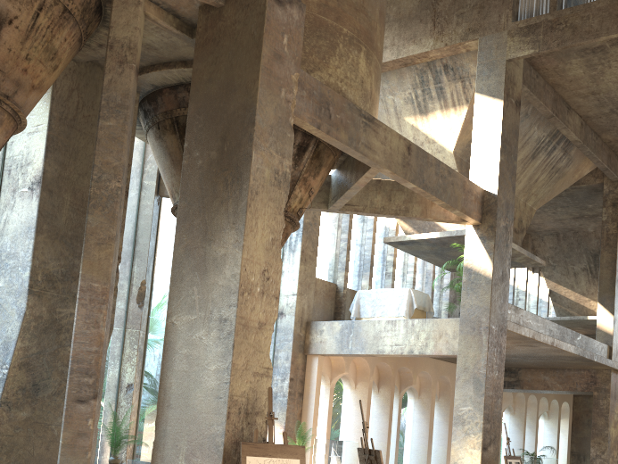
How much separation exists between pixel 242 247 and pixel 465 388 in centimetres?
698

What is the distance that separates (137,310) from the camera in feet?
45.8

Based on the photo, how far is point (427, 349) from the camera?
48.8 ft

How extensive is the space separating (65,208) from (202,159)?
109 inches

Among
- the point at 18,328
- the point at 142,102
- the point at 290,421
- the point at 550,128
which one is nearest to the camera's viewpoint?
the point at 18,328

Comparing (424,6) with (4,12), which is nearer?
(4,12)

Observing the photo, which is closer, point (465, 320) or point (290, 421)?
point (465, 320)

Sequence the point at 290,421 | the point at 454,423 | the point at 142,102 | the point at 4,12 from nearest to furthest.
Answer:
the point at 4,12 < the point at 142,102 < the point at 454,423 < the point at 290,421

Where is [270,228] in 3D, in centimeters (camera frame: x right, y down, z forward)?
(-41, -2, 859)

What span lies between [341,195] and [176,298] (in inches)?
216

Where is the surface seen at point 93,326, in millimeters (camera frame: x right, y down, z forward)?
(-2308, 1013, 8501)

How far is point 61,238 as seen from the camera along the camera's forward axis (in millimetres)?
10677

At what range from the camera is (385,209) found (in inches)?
568

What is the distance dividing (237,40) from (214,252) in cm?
236

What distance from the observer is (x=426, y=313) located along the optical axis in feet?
54.8

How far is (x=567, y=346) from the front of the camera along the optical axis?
16.6 m

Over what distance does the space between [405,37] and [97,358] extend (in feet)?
35.0

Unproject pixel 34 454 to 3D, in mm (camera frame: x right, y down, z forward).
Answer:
(-3648, 2942, 10322)

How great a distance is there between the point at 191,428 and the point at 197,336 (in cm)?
97

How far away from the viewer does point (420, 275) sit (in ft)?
207

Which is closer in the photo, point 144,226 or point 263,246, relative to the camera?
point 263,246

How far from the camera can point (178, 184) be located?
1195 cm

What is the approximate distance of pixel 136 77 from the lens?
9447 mm
